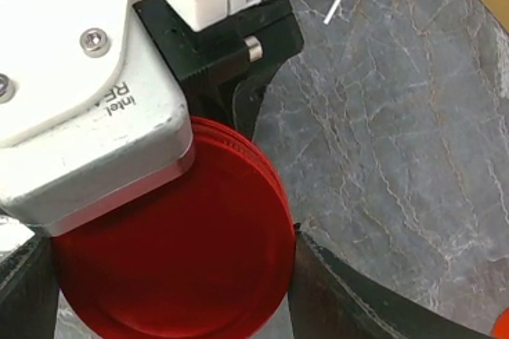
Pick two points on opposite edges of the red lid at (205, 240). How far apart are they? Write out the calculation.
True size ≈ 6.0 cm
Endpoints: (98, 334), (277, 179)
Size in pixels = sqrt((277 - 98)^2 + (334 - 179)^2) = 237 px
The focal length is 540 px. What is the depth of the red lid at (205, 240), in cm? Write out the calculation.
Distance from the camera = focal length * true size / size in pixels = 540 * 6.0 / 237 = 13.7 cm
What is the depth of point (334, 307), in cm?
10.4
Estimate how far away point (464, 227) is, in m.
0.29
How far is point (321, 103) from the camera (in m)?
0.28
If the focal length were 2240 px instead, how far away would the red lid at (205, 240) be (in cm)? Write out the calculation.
Distance from the camera = focal length * true size / size in pixels = 2240 * 6.0 / 237 = 56.7 cm
